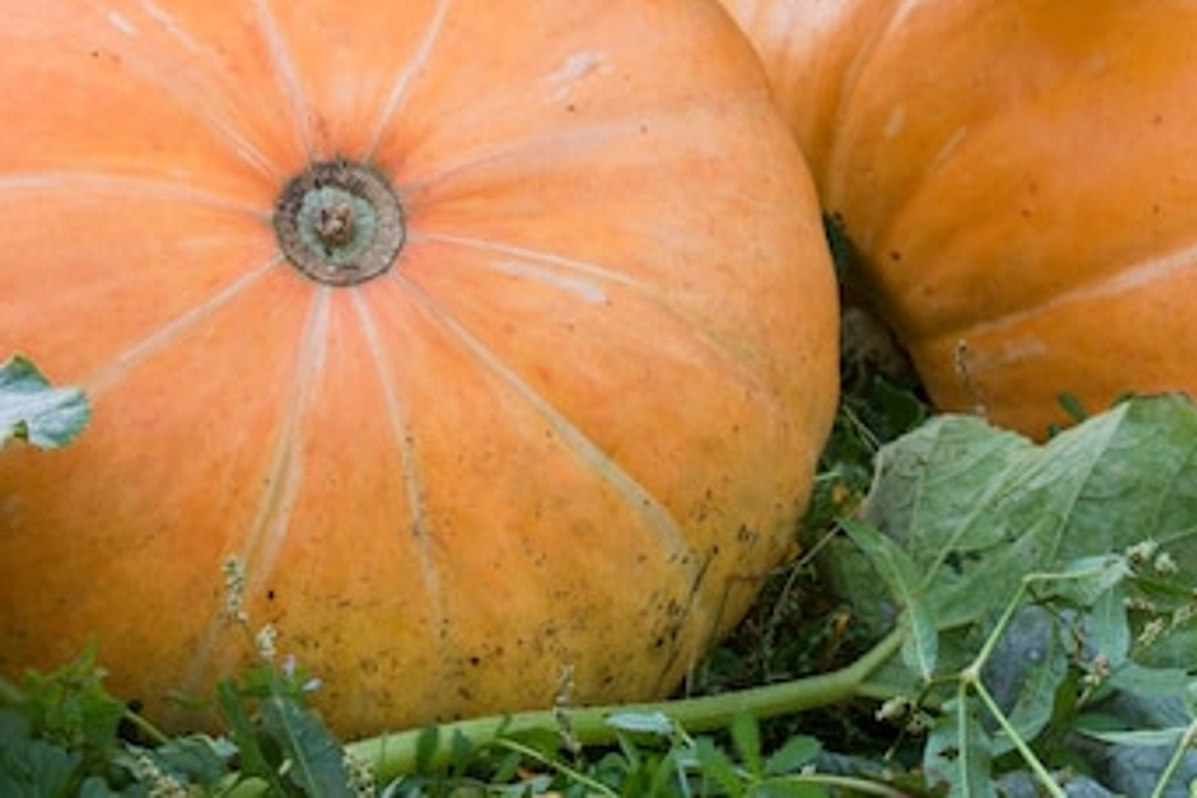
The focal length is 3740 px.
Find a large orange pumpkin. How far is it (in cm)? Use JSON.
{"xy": [313, 264], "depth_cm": 122.1}
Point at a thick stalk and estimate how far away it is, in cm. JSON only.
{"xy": [607, 715], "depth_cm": 116.2}
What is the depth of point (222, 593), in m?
1.181
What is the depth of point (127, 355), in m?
1.186
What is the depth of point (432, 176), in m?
1.246
